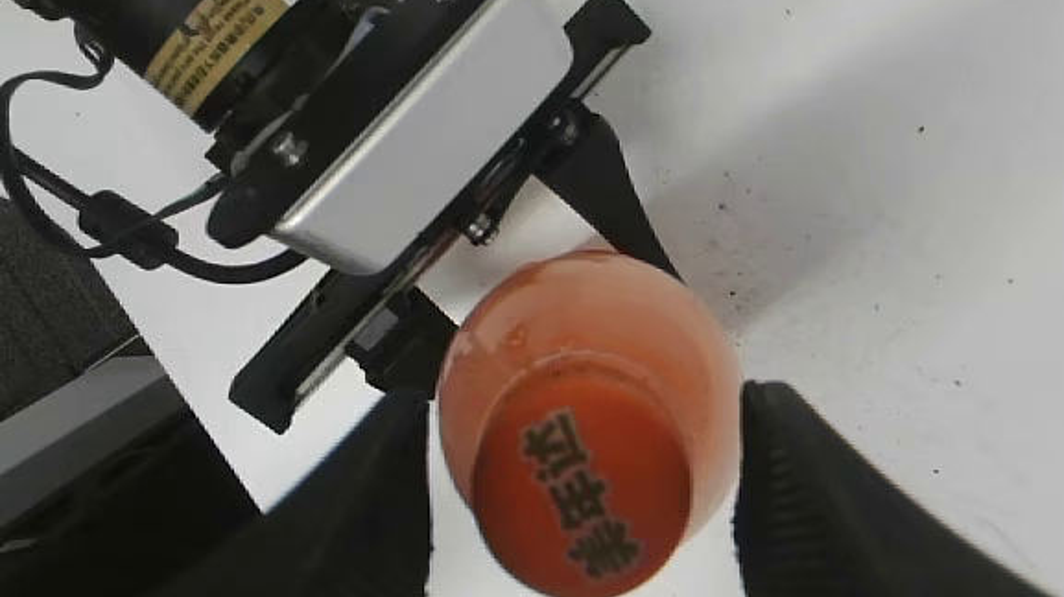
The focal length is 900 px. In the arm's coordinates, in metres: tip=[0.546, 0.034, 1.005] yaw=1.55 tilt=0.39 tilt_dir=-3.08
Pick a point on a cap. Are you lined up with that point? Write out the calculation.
Cap: at (581, 485)
Going straight down, the gripper lands at: (585, 458)
Gap right in the image ~ 0.000 m
Gap up in the image ~ -0.002 m
Image right, in the arm's axes = (cos(yaw), sin(yaw)) = (cos(1.55), sin(1.55)) = (0.021, 1.000)
Image up, in the arm's axes = (-sin(yaw), cos(yaw)) = (-1.000, 0.021)
Move = gap right * image right + gap up * image up = 0.000 * (0.021, 1.000) + (-0.002) * (-1.000, 0.021) = (0.002, 0.000) m
Target = tip + move = (0.546, 0.034) + (0.002, 0.000) = (0.548, 0.034) m
Length of the move = sqrt(0.002**2 + 0.000**2) = 0.002 m
Lined up (within 0.02 m)? 0.002 < 0.02, so yes
